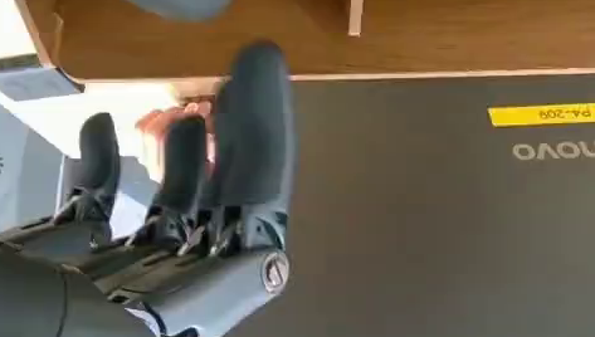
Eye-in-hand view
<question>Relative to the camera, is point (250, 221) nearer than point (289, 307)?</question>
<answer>yes</answer>
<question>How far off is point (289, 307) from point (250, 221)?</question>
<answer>It's about 12.9 cm.</answer>
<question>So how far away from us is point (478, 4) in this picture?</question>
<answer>The camera is 18.6 cm from point (478, 4).</answer>
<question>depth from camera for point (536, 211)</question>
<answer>Maybe 27.1 cm.</answer>
